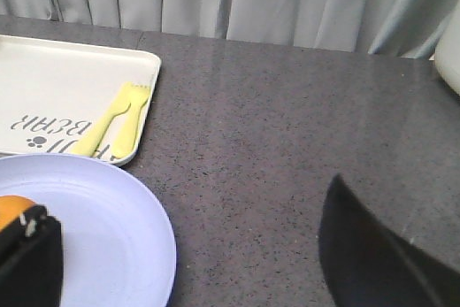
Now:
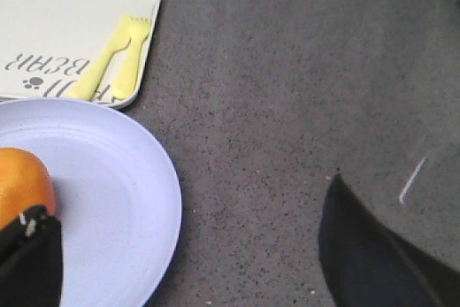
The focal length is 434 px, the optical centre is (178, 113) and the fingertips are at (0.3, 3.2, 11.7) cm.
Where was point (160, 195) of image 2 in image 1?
[155, 248]
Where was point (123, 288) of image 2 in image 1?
out of view
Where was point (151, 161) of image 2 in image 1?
[147, 215]
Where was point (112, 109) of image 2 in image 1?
[111, 164]
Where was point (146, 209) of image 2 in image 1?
[141, 262]
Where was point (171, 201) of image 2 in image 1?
[165, 253]
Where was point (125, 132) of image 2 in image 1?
[122, 186]
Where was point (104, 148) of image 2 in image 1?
[102, 202]
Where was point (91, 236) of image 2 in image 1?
[86, 288]
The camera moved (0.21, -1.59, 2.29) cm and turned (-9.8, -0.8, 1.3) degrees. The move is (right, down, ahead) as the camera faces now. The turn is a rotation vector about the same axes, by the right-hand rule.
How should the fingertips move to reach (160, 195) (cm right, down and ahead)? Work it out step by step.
In image 1: (155, 248)
Lens distortion: small
Without the rotation = (155, 248) rotated by (9.8, 0.8, -1.3) degrees = (164, 170)
Shift in y = 170 - 195 = -25 px
Pixels from centre = 170 - 113 = 57 px
Depth = (focal length * move down - pixels from centre * move ahead) / shift = (434 * (-1.59) - 57 * 2.29) / (-25) = (-690.06 - 130.53) / (-25) = -820.59 / (-25) = 32.8 cm
Right of the camera = (x - centre x) * depth / focal length = (160 - 178) * 32.8 / 434 = -1.4 cm
Down from the camera = (y - centre y) * depth / focal length = (195 - 113) * 32.8 / 434 = 6.2 cm
Offset = (right, down, depth) - fingertips = (-1.4, 6.2, 32.8) - (0.3, 3.2, 11.7) = (-1.7, 3.0, 21.1) cm
Would closing now pinch that exact spot? no
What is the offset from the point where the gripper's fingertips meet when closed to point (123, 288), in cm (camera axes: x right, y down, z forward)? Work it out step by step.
In image 1: out of view, so can't triangulate
Depth ~ 28.6 cm
Right of the camera = (x - centre x) * depth / focal length = (123 - 178) * 28.6 / 434 = -3.6 cm
Down from the camera = (y - centre y) * depth / focal length = (288 - 113) * 28.6 / 434 = 11.5 cm
Offset = (right, down, depth) - fingertips = (-3.6, 11.5, 28.6) - (0.3, 3.2, 11.7) = (-3.9, 8.3, 16.9) cm
Would closing now pinch that exact spot? no
